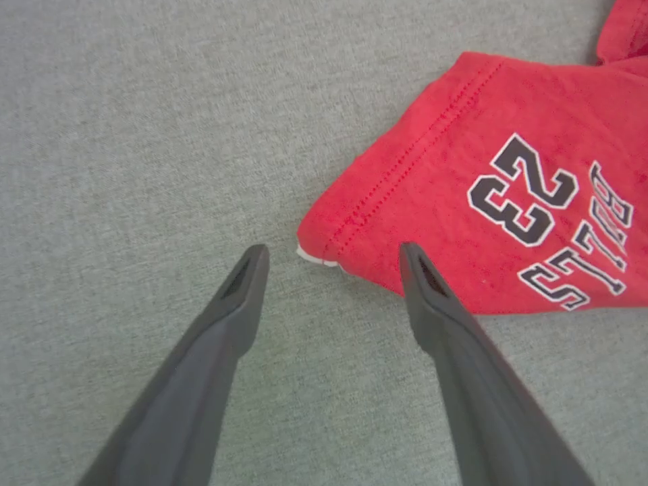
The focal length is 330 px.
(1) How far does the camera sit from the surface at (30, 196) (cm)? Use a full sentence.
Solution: The image puts the surface at (30, 196) at a depth of 14.3 centimeters.
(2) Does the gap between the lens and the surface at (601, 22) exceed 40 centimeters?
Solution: no
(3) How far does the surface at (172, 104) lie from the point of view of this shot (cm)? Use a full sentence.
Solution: The distance from the camera to the surface at (172, 104) is 14.9 centimeters.
